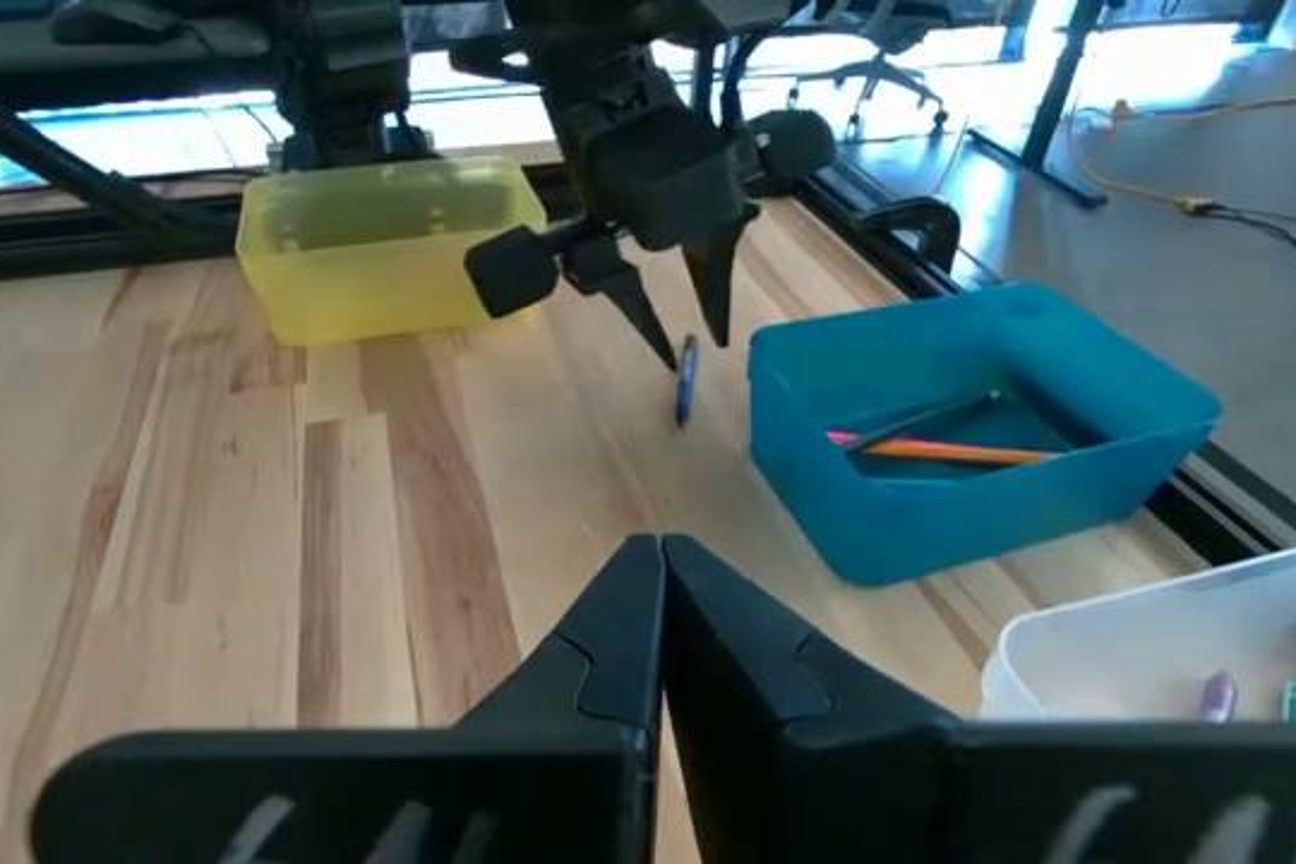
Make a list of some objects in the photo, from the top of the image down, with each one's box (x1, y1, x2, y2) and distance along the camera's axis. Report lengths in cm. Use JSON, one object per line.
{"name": "teal plastic bin", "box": [749, 286, 1222, 586], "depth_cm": 38.7}
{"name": "orange pencil", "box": [828, 432, 1054, 466], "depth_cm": 40.4}
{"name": "purple marker", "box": [1198, 670, 1238, 722], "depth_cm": 29.3}

